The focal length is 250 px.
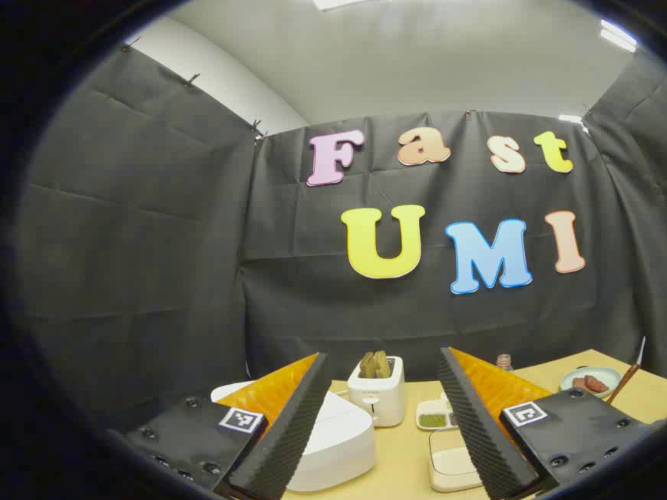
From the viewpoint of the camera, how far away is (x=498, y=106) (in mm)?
1857

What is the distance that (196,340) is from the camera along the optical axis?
85.4 cm

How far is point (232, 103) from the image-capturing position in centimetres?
185.7

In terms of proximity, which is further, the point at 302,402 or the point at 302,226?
the point at 302,226

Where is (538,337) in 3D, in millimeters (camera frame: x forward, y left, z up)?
(626, -748, -394)

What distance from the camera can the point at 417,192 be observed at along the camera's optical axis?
3.188ft

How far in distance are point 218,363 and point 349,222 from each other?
3.085 feet

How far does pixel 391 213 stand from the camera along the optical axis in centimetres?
99.0

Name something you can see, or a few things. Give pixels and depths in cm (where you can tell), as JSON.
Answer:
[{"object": "closed white rice cooker", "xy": [337, 443]}, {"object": "toaster", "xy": [377, 398], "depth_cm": 50.1}]

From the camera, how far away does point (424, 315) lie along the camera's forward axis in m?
0.856

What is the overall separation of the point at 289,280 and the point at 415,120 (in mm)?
1102

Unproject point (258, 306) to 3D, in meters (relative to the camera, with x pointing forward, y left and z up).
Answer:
(1.093, 0.362, -0.296)

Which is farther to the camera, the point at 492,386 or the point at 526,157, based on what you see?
the point at 526,157

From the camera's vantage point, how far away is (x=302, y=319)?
1.012 meters

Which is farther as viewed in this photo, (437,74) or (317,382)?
(437,74)

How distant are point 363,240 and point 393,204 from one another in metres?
0.219

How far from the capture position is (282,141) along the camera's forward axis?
4.495ft

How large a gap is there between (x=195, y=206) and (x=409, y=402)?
1.200m
